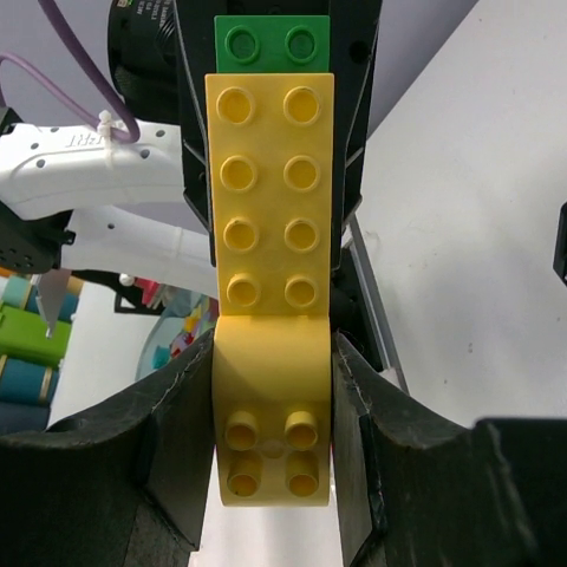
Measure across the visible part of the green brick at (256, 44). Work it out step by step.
Real size ≈ 3.0 cm
Edges: (215, 44), (328, 44)
Size in the image = 328 - 215 = 113 px
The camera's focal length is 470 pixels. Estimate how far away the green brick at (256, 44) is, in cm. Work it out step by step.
Depth = focal length · real size / size in the image = 470 · 3.0 / 113 = 12.5 cm
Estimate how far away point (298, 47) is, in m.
0.12
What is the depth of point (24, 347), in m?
2.25
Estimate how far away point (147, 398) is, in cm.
8.8
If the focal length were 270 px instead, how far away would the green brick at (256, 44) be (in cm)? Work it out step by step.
Depth = focal length · real size / size in the image = 270 · 3.0 / 113 = 7.2 cm
